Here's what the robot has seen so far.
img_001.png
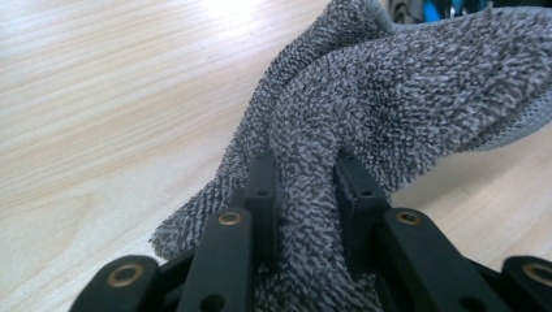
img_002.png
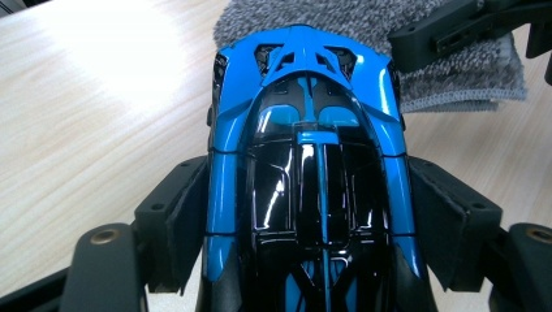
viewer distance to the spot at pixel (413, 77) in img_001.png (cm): 8.9
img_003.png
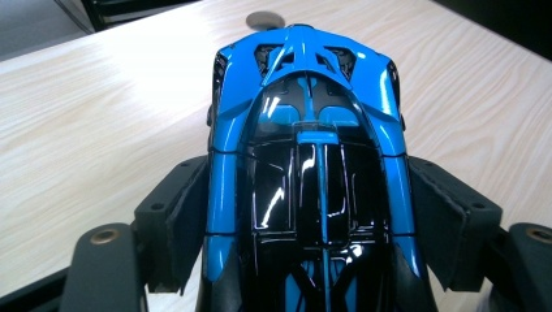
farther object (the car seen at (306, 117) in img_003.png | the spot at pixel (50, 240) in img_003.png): spot at pixel (50, 240) in img_003.png
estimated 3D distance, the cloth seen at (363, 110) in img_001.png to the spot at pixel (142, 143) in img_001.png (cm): 10.3
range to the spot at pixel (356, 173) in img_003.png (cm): 8.0
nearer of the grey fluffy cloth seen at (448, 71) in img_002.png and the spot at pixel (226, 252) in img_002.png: spot at pixel (226, 252) in img_002.png
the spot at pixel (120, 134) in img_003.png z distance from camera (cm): 23.9
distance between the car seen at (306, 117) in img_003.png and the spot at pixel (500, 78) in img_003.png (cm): 36.0
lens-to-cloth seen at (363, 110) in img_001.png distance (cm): 9.1
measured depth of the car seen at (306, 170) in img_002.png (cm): 7.9
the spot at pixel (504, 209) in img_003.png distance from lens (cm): 23.0
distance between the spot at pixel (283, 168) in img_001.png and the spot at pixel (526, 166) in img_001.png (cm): 13.4
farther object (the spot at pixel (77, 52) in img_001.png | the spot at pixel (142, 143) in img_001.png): spot at pixel (77, 52) in img_001.png
